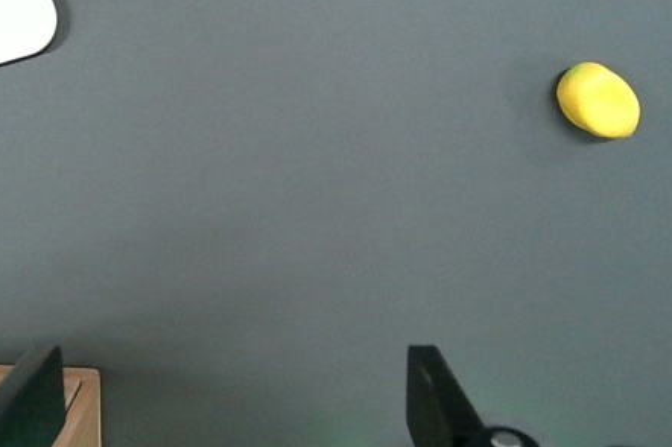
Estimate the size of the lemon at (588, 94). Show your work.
Physical size ≈ 8.0 cm
Endpoints: (563, 77), (636, 126)
Size in the image = √((636 - 563)² + (126 - 77)²) = 88 px
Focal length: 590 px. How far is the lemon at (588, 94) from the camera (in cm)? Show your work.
Depth = focal length × physical size / size in the image = 590 × 8.0 / 88 = 53.6 cm
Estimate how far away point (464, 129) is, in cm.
58.3
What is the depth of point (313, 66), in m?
0.563
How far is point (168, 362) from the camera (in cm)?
62.5
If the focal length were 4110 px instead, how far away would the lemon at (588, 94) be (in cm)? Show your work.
Depth = focal length × physical size / size in the image = 4110 × 8.0 / 88 = 373.6 cm
